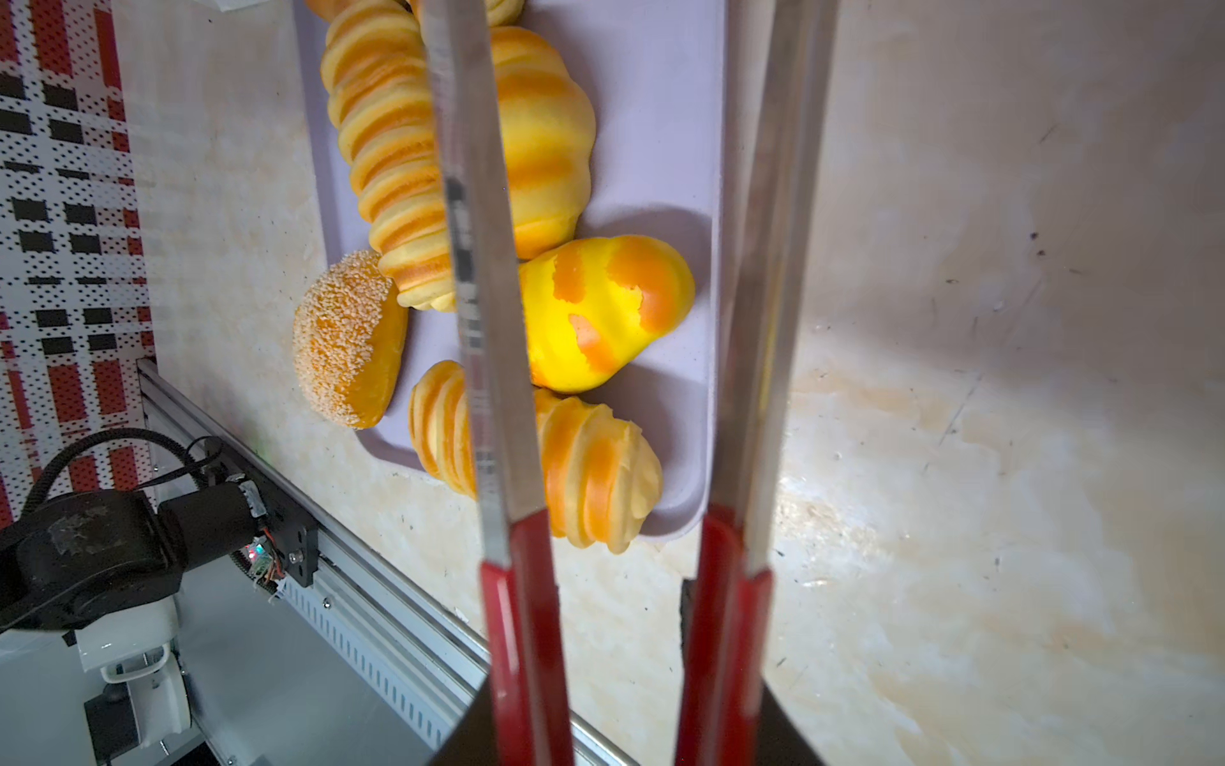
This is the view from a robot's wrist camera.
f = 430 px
[request] Would nudging the yellow bun at pixel <351, 320> leftward in the camera's view give it more room from the yellow bread at pixel <606, 291>?
[reply] yes
[request] Seen from the camera, which direction should I sweep my arm to get from the yellow bun at pixel <351, 320> over to the yellow bread at pixel <606, 291>: right or left?
[reply] right
